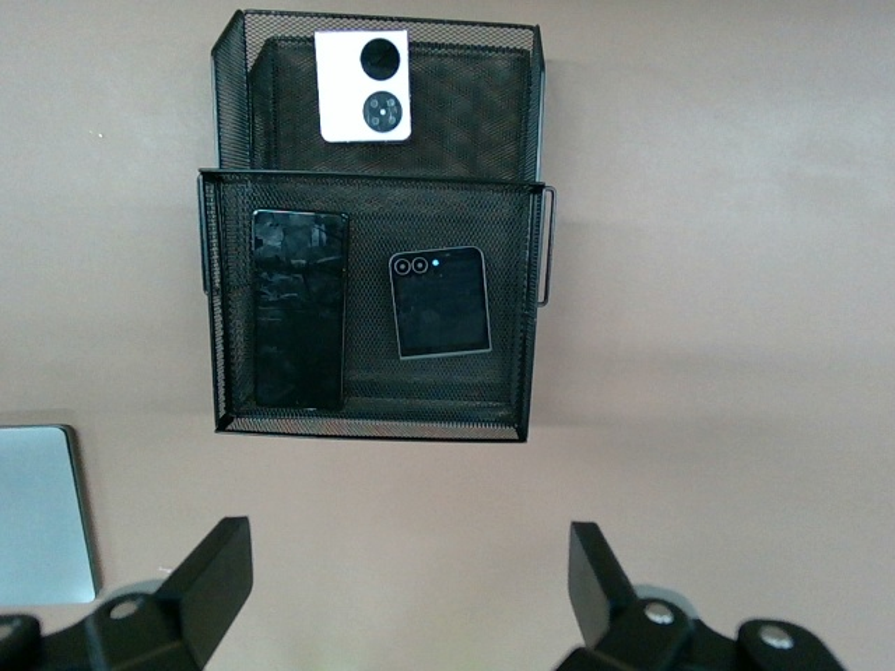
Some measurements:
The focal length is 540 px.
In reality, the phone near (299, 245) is 7.0 centimeters wide.
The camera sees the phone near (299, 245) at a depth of 41.2 centimeters.
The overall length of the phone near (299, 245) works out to 15.5 centimeters.
